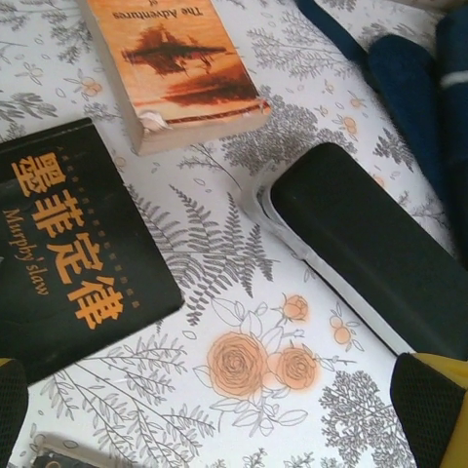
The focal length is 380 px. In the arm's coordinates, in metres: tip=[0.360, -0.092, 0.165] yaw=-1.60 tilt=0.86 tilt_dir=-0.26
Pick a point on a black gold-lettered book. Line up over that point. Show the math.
Black gold-lettered book: pixel (5, 254)
Spot straight below the gripper: (147, 381)
Offset right in the picture ≈ -0.087 m
Offset up in the picture ≈ 0.068 m
Picture right, in the arm's axes = (cos(yaw), sin(yaw)) = (cos(-1.60), sin(-1.60)) = (-0.029, -1.000)
Picture up, in the arm's axes = (-sin(yaw), cos(yaw)) = (1.000, -0.029)
Move = offset right × picture right + offset up × picture up = -0.087 × (-0.029, -1.000) + 0.068 × (1.000, -0.029) = (0.071, 0.085) m
Target = tip + move = (0.360, -0.092) + (0.071, 0.085) = (0.431, -0.007) m
Length of the move = √(0.071² + 0.085²) = 0.111 m
Lined up to begin with (within 0.02 m)? 0.111 ≥ 0.02, so no
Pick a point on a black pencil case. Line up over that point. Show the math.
Black pencil case: pixel (380, 254)
Spot straight below the gripper: (147, 381)
Offset right in the picture ≈ 0.141 m
Offset up in the picture ≈ 0.073 m
Picture right, in the arm's axes = (cos(yaw), sin(yaw)) = (cos(-1.60), sin(-1.60)) = (-0.029, -1.000)
Picture up, in the arm's axes = (-sin(yaw), cos(yaw)) = (1.000, -0.029)
Move = offset right × picture right + offset up × picture up = 0.141 × (-0.029, -1.000) + 0.073 × (1.000, -0.029) = (0.069, -0.143) m
Target = tip + move = (0.360, -0.092) + (0.069, -0.143) = (0.429, -0.235) m
Length of the move = √(0.069² + (-0.143)²) = 0.159 m
Lined up to begin with (within 0.02 m)? 0.159 ≥ 0.02, so no
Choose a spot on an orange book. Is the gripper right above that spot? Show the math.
Orange book: pixel (175, 68)
Spot straight below the gripper: (147, 381)
Offset right in the picture ≈ 0.009 m
Offset up in the picture ≈ 0.215 m
Picture right, in the arm's axes = (cos(yaw), sin(yaw)) = (cos(-1.60), sin(-1.60)) = (-0.029, -1.000)
Picture up, in the arm's axes = (-sin(yaw), cos(yaw)) = (1.000, -0.029)
Move = offset right × picture right + offset up × picture up = 0.009 × (-0.029, -1.000) + 0.215 × (1.000, -0.029) = (0.215, -0.015) m
Target = tip + move = (0.360, -0.092) + (0.215, -0.015) = (0.575, -0.107) m
Length of the move = √(0.215² + (-0.015)²) = 0.216 m
Lined up (within 0.02 m)? 0.216 ≥ 0.02, so no
